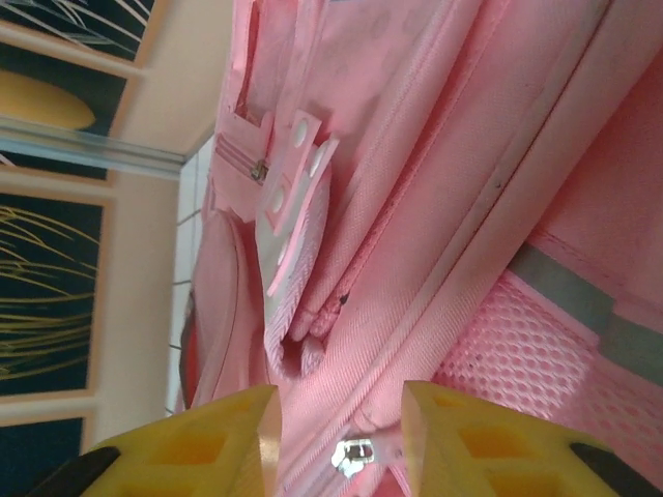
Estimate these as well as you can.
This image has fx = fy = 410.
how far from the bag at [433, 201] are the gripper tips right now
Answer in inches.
~2.6 in
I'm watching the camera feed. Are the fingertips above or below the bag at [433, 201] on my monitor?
below
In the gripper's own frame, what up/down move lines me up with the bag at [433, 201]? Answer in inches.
up by 1.2 in
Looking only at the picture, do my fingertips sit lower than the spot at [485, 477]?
no
